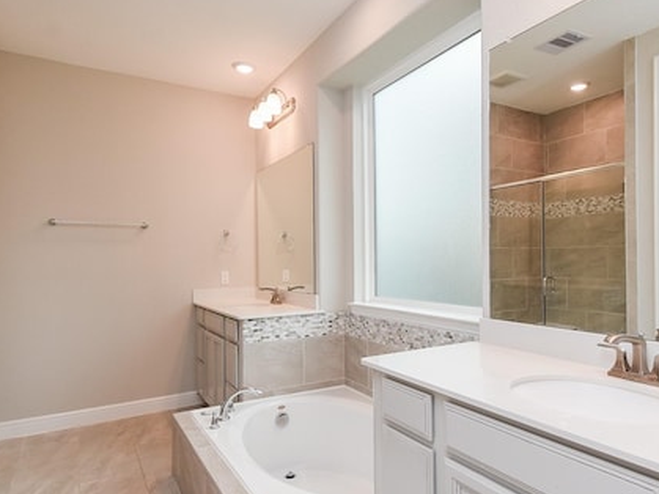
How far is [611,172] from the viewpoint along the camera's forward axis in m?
1.32

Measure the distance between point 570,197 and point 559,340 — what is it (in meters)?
0.47

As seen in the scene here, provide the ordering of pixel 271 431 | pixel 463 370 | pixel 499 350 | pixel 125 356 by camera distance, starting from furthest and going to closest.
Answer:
pixel 125 356, pixel 271 431, pixel 499 350, pixel 463 370

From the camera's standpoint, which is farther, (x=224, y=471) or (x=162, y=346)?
(x=162, y=346)

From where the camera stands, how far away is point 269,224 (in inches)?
147

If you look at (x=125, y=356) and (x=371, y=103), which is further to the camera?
(x=125, y=356)

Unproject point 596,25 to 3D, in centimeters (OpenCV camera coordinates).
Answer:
(82, -67, 136)

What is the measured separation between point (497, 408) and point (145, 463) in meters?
2.38

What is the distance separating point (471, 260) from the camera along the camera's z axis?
213 cm

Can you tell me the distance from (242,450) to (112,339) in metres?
1.90

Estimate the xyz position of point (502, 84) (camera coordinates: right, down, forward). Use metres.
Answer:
(0.64, -0.60, 1.68)

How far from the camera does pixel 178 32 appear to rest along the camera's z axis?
2.95m

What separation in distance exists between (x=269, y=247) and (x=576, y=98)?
2.64 m

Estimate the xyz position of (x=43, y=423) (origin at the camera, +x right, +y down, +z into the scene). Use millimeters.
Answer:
(-1910, 1198, 3251)

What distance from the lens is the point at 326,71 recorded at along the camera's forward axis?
2860mm

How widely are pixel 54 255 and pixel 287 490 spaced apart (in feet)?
8.45

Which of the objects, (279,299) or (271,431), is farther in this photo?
(279,299)

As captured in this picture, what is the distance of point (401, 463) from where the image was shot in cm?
133

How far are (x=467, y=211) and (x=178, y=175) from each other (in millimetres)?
2429

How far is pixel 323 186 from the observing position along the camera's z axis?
118 inches

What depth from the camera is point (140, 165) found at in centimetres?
362

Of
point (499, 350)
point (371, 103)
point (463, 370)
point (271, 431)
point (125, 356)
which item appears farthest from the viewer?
point (125, 356)

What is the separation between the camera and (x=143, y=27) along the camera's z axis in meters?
2.90
